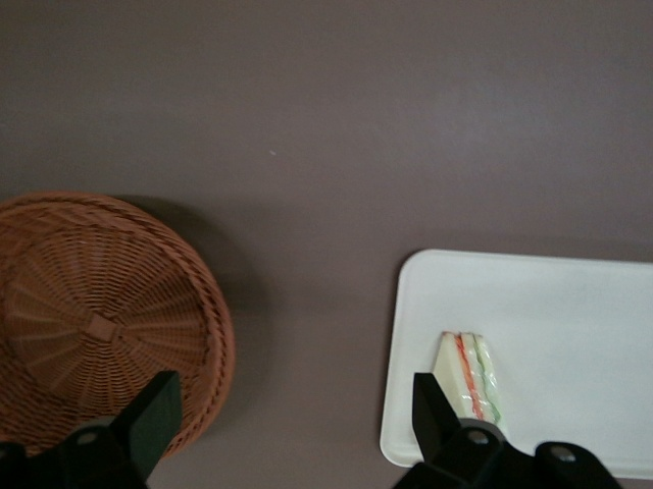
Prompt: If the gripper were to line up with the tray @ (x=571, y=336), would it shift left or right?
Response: right

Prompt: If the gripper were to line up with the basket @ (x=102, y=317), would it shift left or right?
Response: left

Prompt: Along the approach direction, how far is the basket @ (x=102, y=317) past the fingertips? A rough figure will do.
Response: 25 cm

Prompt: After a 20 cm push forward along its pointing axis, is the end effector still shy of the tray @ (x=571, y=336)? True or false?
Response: true

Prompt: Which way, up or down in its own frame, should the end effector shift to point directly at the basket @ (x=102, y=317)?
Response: down

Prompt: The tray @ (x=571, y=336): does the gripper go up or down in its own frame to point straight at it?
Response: down

